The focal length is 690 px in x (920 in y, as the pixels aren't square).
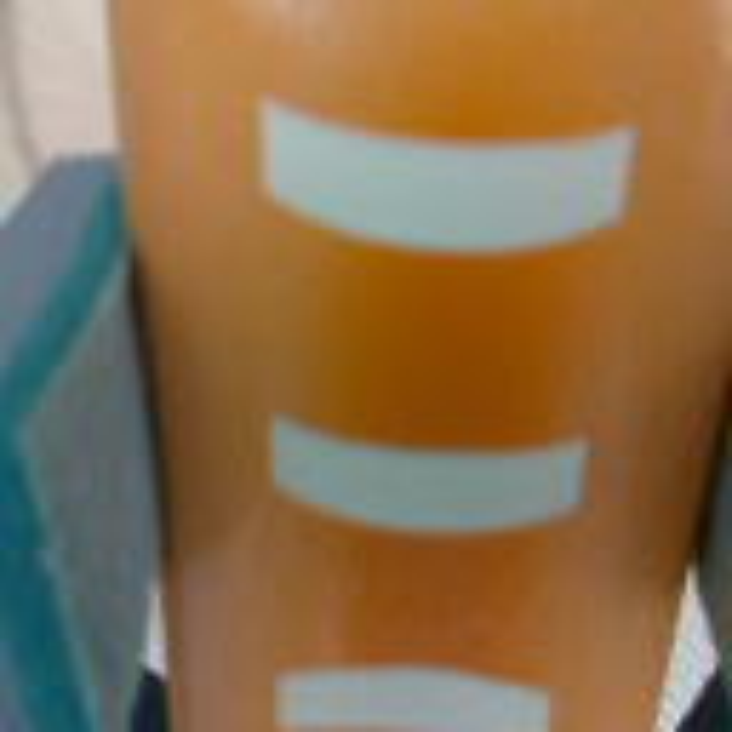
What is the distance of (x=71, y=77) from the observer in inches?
7.88

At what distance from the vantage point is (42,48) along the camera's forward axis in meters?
0.20
